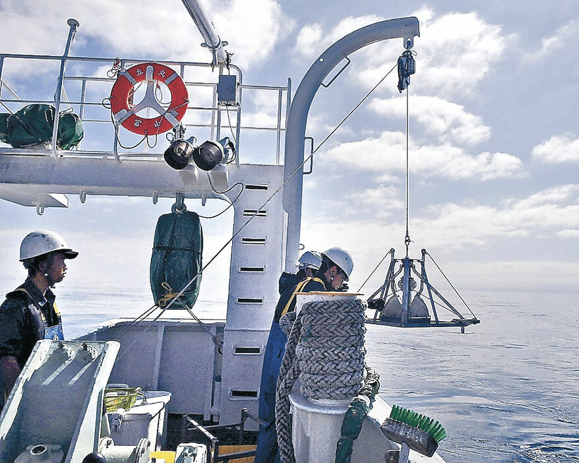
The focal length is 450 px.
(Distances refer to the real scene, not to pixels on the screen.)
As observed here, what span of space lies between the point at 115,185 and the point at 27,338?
2568 millimetres

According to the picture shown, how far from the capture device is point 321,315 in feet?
6.63

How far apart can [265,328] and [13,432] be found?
2.99 m

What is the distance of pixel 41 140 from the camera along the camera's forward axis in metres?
4.56

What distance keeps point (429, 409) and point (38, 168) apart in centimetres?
920

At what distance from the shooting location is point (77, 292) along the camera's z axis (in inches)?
2477

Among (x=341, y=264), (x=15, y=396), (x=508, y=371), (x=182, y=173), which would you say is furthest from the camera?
(x=508, y=371)

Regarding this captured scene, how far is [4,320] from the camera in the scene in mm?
2162

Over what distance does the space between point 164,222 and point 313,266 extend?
175 centimetres

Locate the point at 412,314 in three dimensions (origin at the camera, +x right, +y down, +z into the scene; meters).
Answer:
(1.27, 0.85, 4.68)

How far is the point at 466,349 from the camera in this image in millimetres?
19688

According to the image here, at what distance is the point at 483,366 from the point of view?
1579 centimetres

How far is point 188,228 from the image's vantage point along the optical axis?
489 cm

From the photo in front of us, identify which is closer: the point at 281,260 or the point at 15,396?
the point at 15,396

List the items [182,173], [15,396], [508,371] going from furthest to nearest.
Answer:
[508,371] → [182,173] → [15,396]

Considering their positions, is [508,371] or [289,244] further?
[508,371]

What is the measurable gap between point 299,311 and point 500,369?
15641mm

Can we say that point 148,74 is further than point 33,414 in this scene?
Yes

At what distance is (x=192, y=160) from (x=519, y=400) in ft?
35.9

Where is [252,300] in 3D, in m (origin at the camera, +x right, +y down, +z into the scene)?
(-0.36, 0.69, 4.52)

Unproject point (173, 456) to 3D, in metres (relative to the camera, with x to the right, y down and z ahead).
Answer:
(-0.57, 1.10, 2.22)

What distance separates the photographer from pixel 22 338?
220 cm

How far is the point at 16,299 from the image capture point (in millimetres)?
2244
